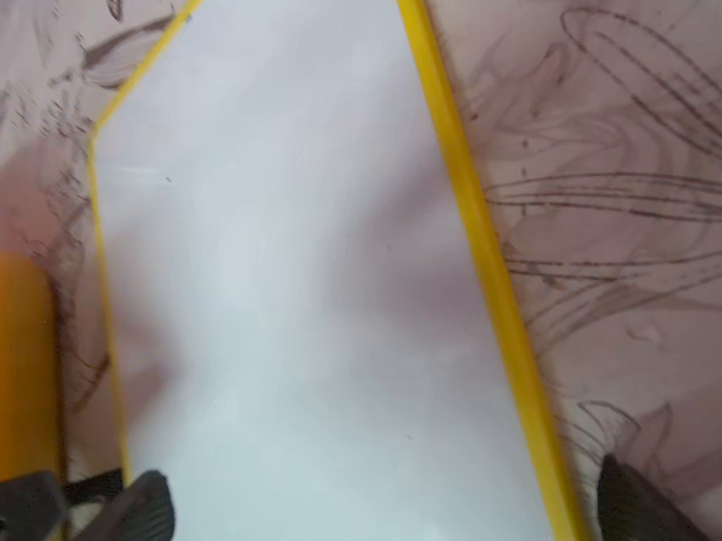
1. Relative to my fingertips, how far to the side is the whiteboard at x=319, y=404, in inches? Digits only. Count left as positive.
+0.9
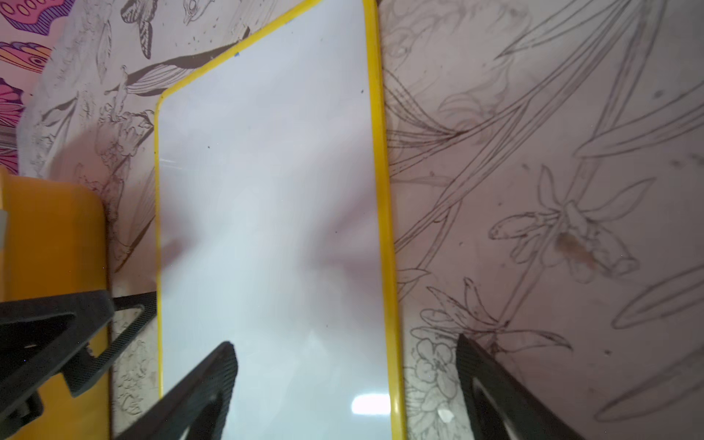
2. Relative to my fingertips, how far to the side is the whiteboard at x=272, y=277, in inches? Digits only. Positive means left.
+1.8
